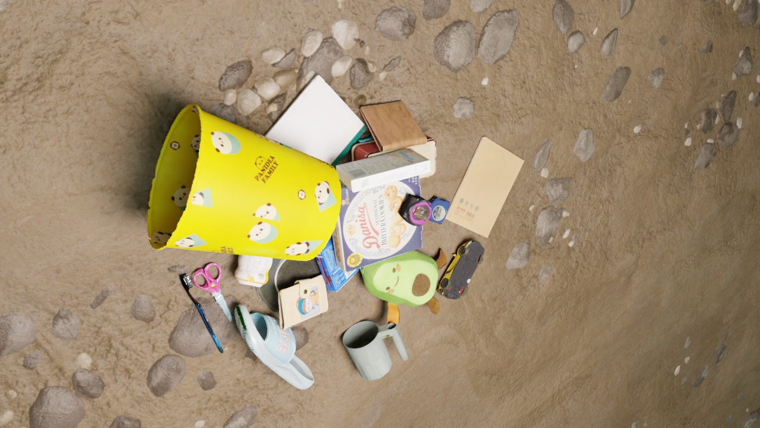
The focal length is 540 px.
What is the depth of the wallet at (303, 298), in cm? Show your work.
Edges: (278, 311), (326, 291)
Real size ≈ 10.4 cm
Apparent size = √((326 − 278)² + (311 − 291)²) = 52 px
Distance = focal length × real size ÷ apparent size = 540 × 10.4 ÷ 52 = 108.0 cm
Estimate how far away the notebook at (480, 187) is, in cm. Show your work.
Edges: (504, 148), (465, 228)
Real size ≈ 21.1 cm
Apparent size = √((504 − 465)² + (228 − 148)²) = 89 px
Distance = focal length × real size ÷ apparent size = 540 × 21.1 ÷ 89 = 128.0 cm
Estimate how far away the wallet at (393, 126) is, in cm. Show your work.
Edges: (359, 107), (427, 141)
Real size ≈ 14.7 cm
Apparent size = √((427 − 359)² + (141 − 107)²) = 76 px
Distance = focal length × real size ÷ apparent size = 540 × 14.7 ÷ 76 = 104.4 cm
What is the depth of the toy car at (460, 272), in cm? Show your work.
Edges: (476, 240), (447, 298)
Real size ≈ 15.3 cm
Apparent size = √((476 − 447)² + (298 − 240)²) = 65 px
Distance = focal length × real size ÷ apparent size = 540 × 15.3 ÷ 65 = 127.1 cm
